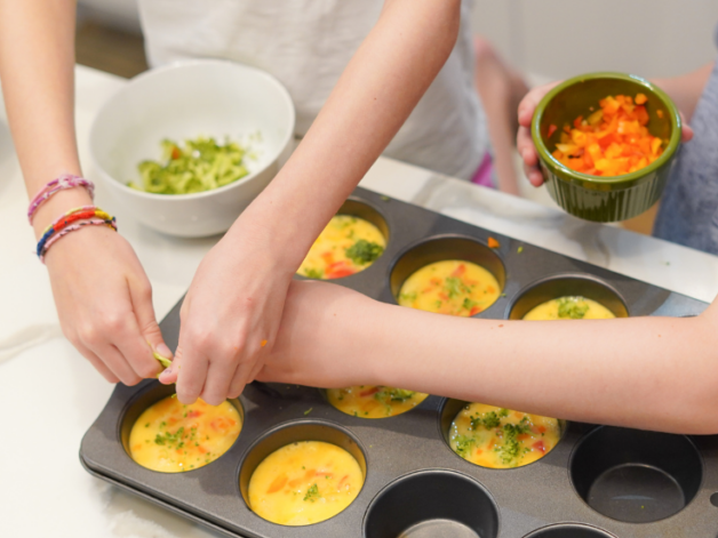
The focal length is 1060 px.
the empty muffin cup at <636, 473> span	0.072 m
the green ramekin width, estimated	0.088 m
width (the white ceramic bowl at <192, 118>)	0.143 m
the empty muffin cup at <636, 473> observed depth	0.603 m
